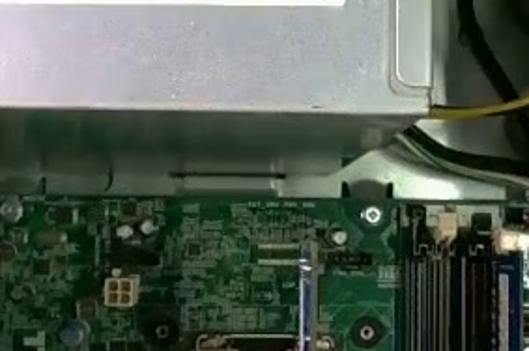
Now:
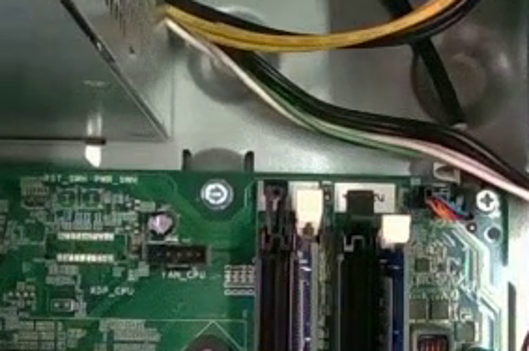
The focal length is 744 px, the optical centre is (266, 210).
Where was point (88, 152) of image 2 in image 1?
[273, 184]
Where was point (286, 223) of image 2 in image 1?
[423, 235]
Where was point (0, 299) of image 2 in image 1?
[218, 292]
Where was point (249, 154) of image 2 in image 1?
[390, 184]
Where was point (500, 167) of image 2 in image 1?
out of view
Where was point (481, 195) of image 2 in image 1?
out of view
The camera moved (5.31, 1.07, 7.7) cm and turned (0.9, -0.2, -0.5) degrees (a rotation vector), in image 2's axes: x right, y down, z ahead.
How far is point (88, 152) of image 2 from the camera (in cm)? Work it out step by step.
In image 1: (273, 184)
Lens distortion: small
Corrected for the turn = (273, 184) rotated by (-0.9, 0.2, 0.5) degrees = (276, 196)
Shift in x = 276 - 88 = 188 px
Pixels from centre = 276 - 266 = 10 px
Depth = (focal length * move right - pixels from centre * move ahead) / shift = (744 * 5.31 - 10 * 7.7) / 188 = (3950.64 - 77) / 188 = 3873.64 / 188 = 20.6 cm
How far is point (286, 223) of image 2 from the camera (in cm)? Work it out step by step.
In image 1: (423, 235)
Lens distortion: small
Corrected for the turn = (423, 235) rotated by (-0.9, 0.2, 0.5) degrees = (426, 248)
Shift in x = 426 - 286 = 140 px
Pixels from centre = 426 - 266 = 160 px
Depth = (focal length * move right - pixels from centre * move ahead) / shift = (744 * 5.31 - 160 * 7.7) / 140 = (3950.64 - 1232) / 140 = 2718.64 / 140 = 19.4 cm
